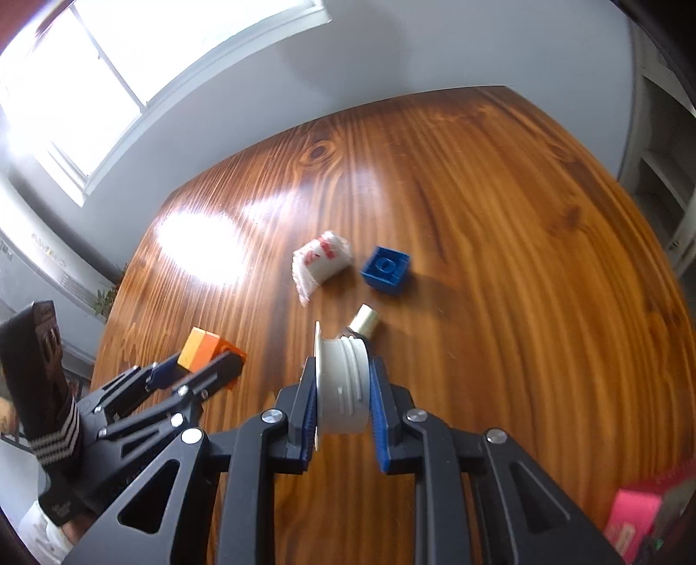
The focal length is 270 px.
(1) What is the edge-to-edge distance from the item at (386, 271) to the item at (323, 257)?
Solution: 0.8 inches
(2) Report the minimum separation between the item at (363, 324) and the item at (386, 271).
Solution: 0.8 inches
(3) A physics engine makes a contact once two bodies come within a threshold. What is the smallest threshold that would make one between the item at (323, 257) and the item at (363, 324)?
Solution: 1.8 inches
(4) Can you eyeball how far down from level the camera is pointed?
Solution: 52°
